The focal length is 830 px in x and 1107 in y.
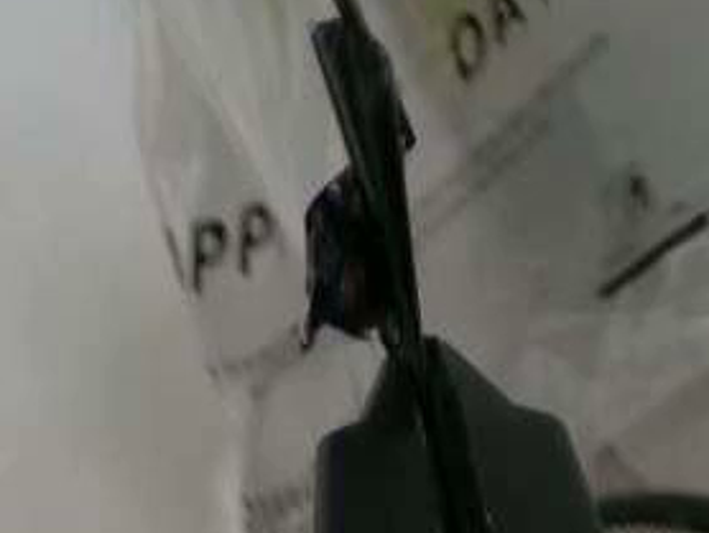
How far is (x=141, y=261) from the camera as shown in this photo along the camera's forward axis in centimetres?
52.8

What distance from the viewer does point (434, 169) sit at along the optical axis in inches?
17.46

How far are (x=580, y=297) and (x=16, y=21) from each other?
0.350 metres

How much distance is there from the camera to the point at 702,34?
398mm

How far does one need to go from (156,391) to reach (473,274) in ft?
0.755

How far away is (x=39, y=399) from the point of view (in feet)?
1.930

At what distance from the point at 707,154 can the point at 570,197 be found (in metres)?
0.066

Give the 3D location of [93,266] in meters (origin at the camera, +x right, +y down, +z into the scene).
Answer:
(-0.171, 0.000, 0.541)

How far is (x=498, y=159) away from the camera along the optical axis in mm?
438

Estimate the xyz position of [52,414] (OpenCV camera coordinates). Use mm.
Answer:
(-219, 80, 589)

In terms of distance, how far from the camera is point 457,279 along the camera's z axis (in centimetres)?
45.3

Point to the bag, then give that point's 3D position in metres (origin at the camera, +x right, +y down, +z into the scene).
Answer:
(549,108), at (0.097, -0.058, 0.426)

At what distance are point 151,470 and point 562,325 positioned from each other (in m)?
0.297

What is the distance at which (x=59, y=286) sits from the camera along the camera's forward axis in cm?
55.4

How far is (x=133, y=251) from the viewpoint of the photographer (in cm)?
52.8
